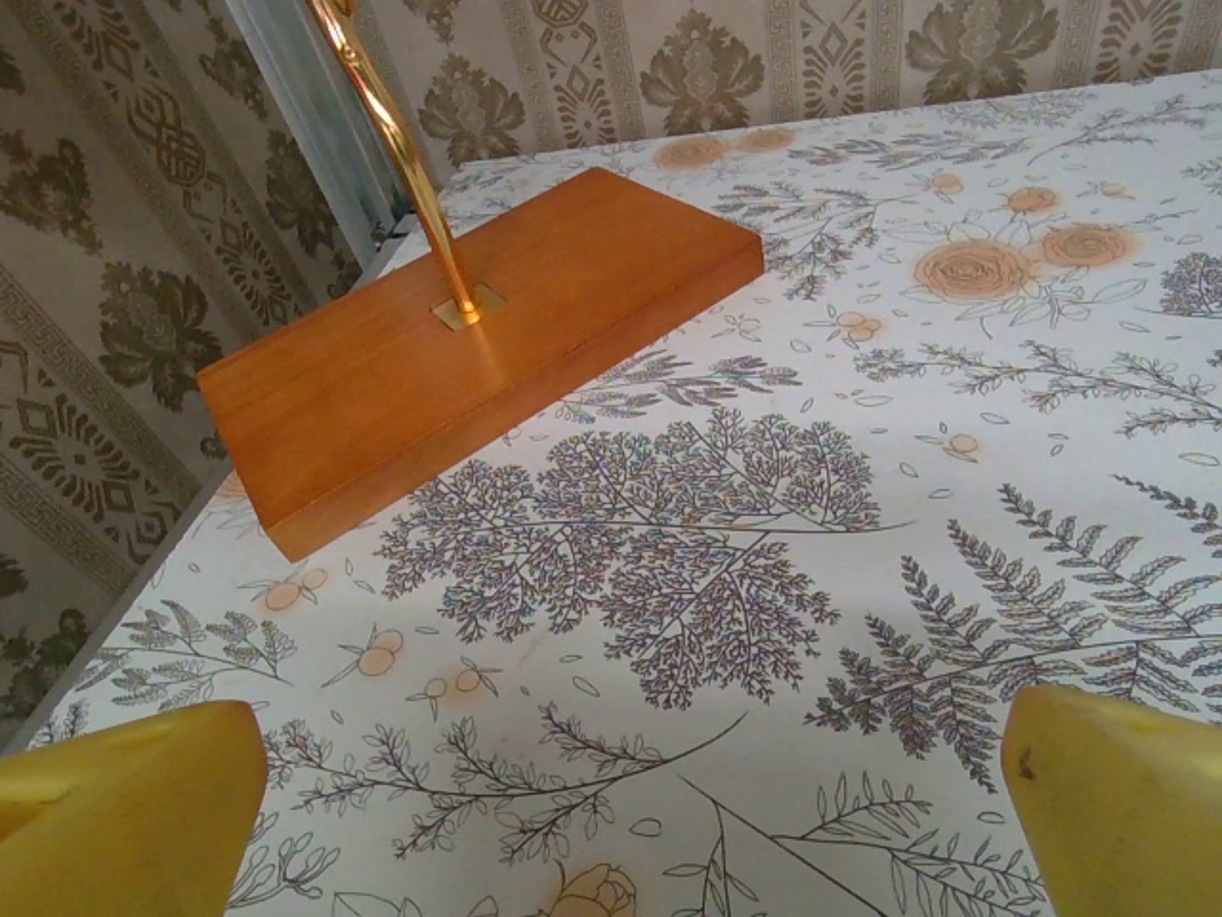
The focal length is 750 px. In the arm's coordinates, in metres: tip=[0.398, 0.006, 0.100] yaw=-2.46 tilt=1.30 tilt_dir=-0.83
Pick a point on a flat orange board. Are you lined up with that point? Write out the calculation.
Flat orange board: pixel (478, 344)
Going straight down, the gripper lands: below the image
Offset right in the image: about -0.069 m
Offset up in the image: about 0.195 m
Image right, in the arm's axes = (cos(yaw), sin(yaw)) = (cos(-2.46), sin(-2.46)) = (-0.777, -0.630)
Image up, in the arm's axes = (-sin(yaw), cos(yaw)) = (0.630, -0.777)
Move = offset right * image right + offset up * image up = -0.069 * (-0.777, -0.630) + 0.195 * (0.630, -0.777) = (0.176, -0.108) m
New position = tip + move = (0.398, 0.006) + (0.176, -0.108) = (0.574, -0.102) m
Distance to move = sqrt(0.176^2 + (-0.108)^2) = 0.206 m
Lined up (within 0.02 m)? 0.206 >= 0.02, so no
